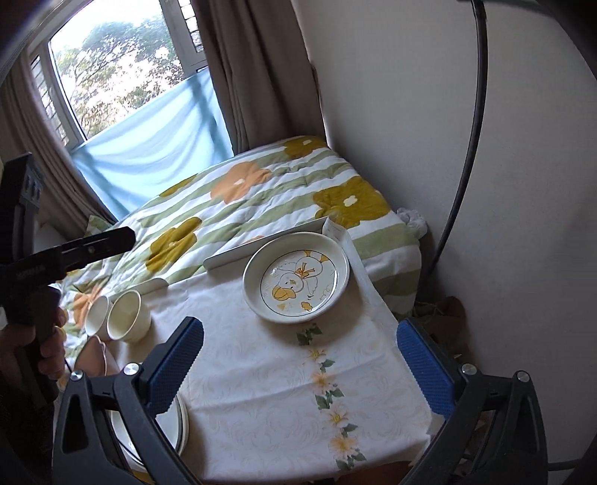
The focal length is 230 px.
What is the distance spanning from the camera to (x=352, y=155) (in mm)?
1096

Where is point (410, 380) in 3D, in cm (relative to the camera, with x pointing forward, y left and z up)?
(23.9, -14.4, -16.3)

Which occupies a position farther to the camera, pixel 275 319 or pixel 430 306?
pixel 430 306

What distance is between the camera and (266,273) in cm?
40.6

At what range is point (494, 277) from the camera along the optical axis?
46.3 cm

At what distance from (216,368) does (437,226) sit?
2.452 ft

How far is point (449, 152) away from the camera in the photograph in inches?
18.87

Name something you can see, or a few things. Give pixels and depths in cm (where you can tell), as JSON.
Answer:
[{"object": "wall", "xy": [391, 112], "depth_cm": 63.0}, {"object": "duck drawing", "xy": [296, 276], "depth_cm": 38.8}, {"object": "pink dish", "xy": [93, 358]}]

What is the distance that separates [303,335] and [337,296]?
0.247 ft

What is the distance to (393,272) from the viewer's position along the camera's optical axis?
584mm

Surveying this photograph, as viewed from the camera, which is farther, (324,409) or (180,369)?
(324,409)

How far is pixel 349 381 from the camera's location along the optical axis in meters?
0.26

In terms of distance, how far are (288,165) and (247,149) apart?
0.43m

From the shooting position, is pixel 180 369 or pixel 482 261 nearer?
pixel 180 369

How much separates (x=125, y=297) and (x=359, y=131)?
1054 millimetres

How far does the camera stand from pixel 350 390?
25.4cm

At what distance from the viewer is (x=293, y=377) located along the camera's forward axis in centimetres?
28.2

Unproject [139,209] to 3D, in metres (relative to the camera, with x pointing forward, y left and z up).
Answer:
(1.078, 0.927, 0.259)
